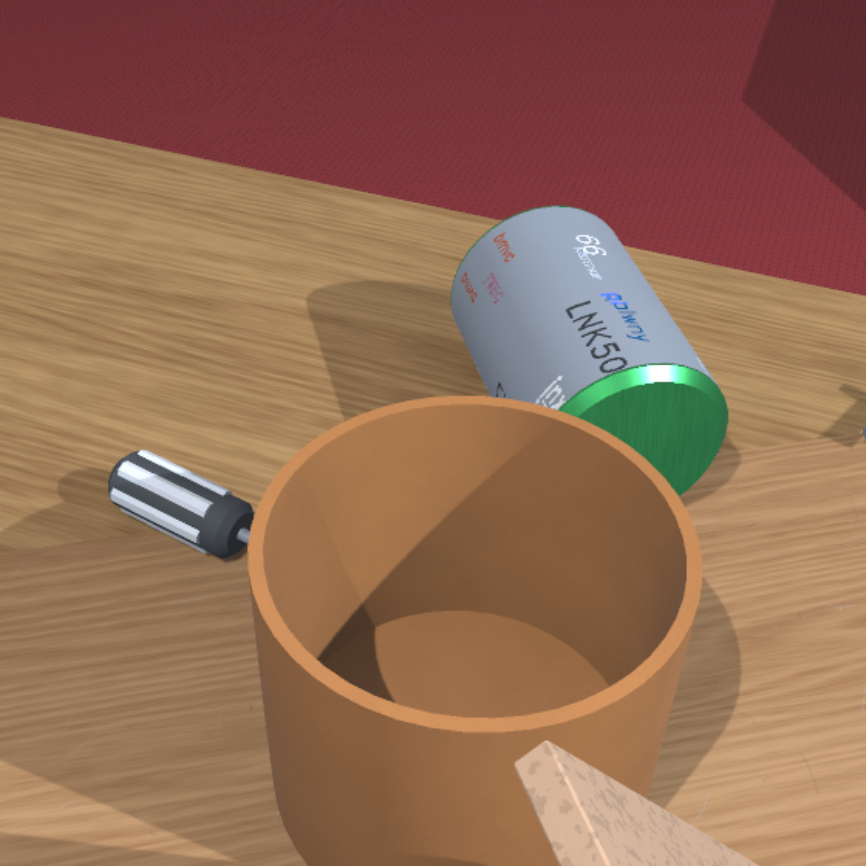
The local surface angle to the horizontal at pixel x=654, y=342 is 14 deg.
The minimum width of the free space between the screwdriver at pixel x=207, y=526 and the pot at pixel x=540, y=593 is 0.01 m.
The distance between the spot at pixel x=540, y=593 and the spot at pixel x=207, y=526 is 0.12 m.
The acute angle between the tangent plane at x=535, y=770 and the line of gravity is 52 deg.
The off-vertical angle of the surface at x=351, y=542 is 0 deg.
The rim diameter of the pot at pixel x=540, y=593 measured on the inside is 0.11 m.
